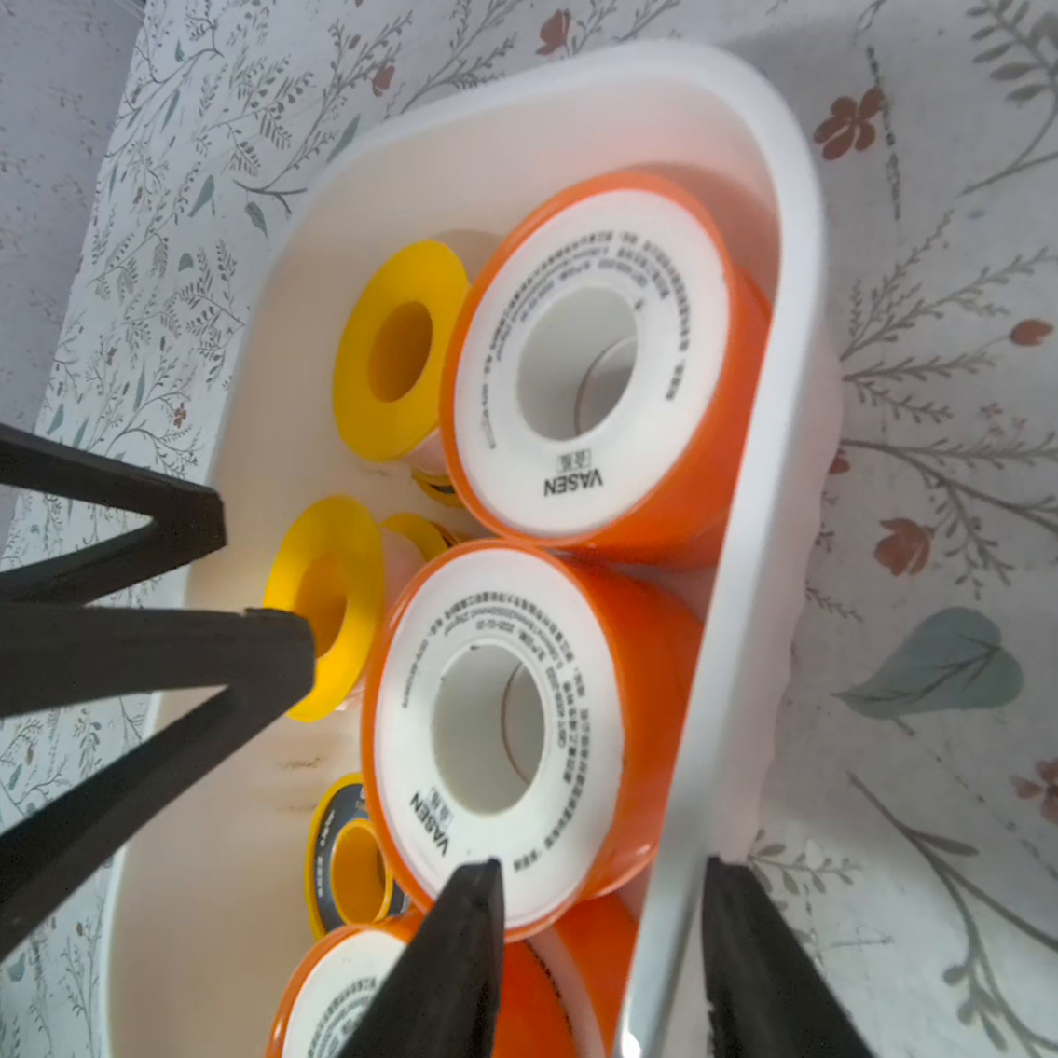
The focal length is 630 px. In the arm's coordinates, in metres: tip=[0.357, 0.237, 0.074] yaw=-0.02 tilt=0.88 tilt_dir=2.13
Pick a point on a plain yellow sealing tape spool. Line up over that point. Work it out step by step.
Plain yellow sealing tape spool: at (349, 561)
Going straight down, the gripper lands at: (748, 839)
Offset right in the picture: about -0.090 m
Offset up in the picture: about 0.062 m
Picture right, in the arm's axes = (cos(yaw), sin(yaw)) = (cos(-0.02), sin(-0.02)) = (1.000, -0.020)
Picture up, in the arm's axes = (-sin(yaw), cos(yaw)) = (0.020, 1.000)
Move = offset right * picture right + offset up * picture up = -0.090 * (1.000, -0.020) + 0.062 * (0.020, 1.000) = (-0.089, 0.064) m
Goal = tip + move = (0.357, 0.237) + (-0.089, 0.064) = (0.268, 0.301) m
Length of the move = sqrt((-0.089)^2 + 0.064^2) = 0.110 m
Lined up before the move (within 0.02 m)? 0.110 >= 0.02, so no
